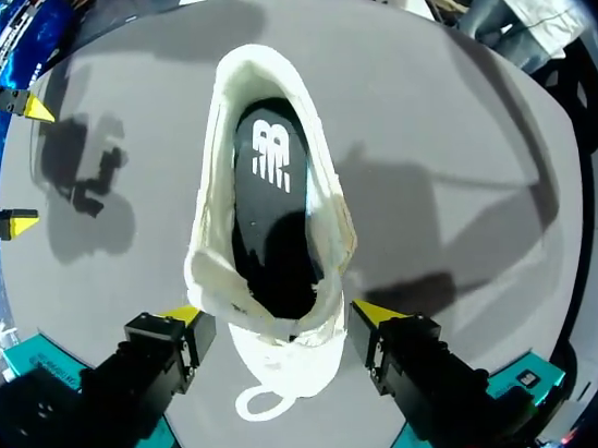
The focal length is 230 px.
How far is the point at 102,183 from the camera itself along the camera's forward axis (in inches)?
8.18

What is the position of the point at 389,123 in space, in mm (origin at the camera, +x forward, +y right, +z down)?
(218, 98, -107)

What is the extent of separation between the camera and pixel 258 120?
0.542ft

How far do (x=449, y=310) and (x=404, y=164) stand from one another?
0.621ft

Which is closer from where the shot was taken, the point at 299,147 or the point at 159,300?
the point at 299,147

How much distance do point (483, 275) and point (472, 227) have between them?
0.239 ft

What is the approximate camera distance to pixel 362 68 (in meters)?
0.213

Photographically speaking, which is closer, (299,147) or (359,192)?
(299,147)

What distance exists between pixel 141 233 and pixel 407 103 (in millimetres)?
337

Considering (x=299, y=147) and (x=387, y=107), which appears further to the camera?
(x=387, y=107)

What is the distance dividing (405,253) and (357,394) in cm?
19.2

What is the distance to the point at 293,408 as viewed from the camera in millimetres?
230

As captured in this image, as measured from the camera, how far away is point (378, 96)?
8.50 inches

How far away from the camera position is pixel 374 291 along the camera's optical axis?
22.6 cm

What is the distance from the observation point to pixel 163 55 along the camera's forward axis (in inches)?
7.95

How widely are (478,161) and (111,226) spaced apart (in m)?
0.467

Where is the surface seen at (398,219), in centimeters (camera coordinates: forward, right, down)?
(22.3, 10.2, -0.4)

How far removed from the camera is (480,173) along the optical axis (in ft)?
0.737

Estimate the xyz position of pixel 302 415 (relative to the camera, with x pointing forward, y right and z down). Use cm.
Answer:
(23.1, 0.7, 25.9)

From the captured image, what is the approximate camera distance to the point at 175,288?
0.218 meters

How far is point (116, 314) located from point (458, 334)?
1.514 feet
